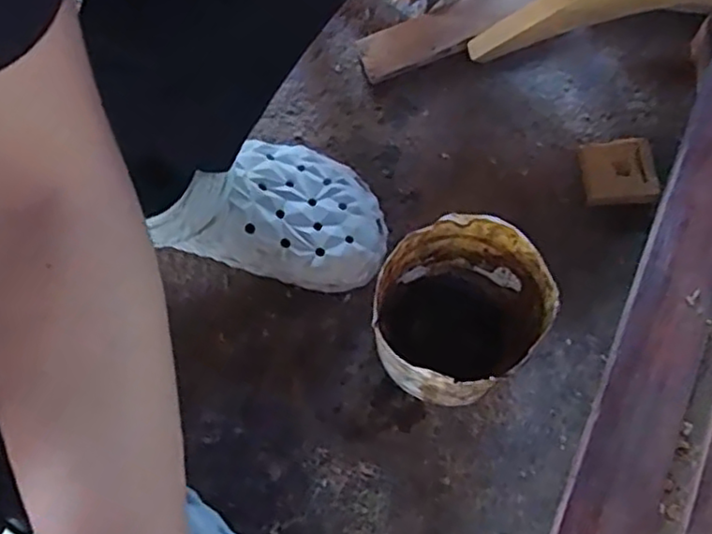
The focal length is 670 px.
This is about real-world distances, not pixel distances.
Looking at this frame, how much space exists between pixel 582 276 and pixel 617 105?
0.558 ft

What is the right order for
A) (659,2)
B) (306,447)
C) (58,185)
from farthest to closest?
(659,2) > (306,447) > (58,185)

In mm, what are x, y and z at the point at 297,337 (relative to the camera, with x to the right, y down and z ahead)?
(-49, 59, 560)

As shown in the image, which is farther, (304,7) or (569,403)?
(304,7)

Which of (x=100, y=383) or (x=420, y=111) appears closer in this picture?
(x=100, y=383)

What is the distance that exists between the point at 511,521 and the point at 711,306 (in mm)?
214

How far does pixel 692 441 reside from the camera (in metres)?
0.436

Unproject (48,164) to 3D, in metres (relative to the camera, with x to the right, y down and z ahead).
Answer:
(-0.117, -0.039, 0.258)

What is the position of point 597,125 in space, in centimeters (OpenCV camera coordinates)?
(22.6, -13.3, 62.0)

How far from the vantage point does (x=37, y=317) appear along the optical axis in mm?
274

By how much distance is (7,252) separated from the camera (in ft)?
0.891

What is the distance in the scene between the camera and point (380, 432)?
0.529 meters

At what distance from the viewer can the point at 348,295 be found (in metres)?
0.565

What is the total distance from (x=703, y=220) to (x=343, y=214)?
10.73 inches

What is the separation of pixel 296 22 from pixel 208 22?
109mm

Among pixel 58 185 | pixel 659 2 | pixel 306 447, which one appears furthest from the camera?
pixel 659 2

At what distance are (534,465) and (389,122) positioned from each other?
331 mm

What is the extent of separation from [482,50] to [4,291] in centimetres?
49.0

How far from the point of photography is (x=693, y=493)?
425 mm

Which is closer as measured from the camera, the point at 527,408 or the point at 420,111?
the point at 527,408

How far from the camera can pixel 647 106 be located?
2.041ft

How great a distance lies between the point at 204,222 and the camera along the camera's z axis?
50.0 cm

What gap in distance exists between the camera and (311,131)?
630mm
